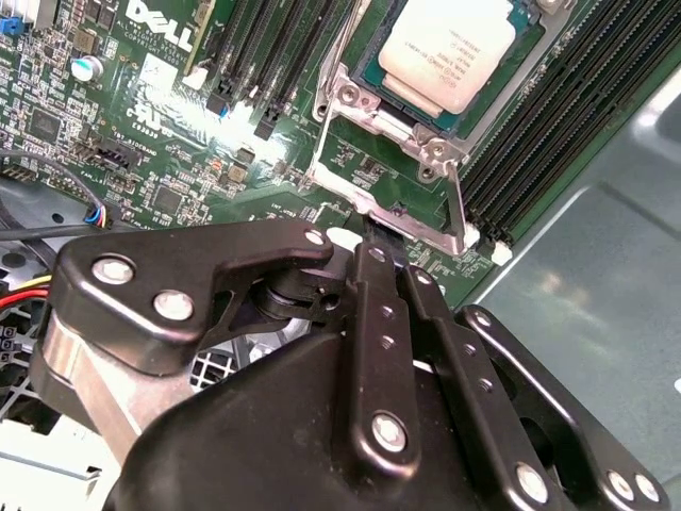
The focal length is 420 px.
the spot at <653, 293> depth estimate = 14.5 cm
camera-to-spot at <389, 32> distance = 16.0 cm
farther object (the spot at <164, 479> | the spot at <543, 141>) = The spot at <543, 141>
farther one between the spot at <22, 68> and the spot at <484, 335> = The spot at <22, 68>
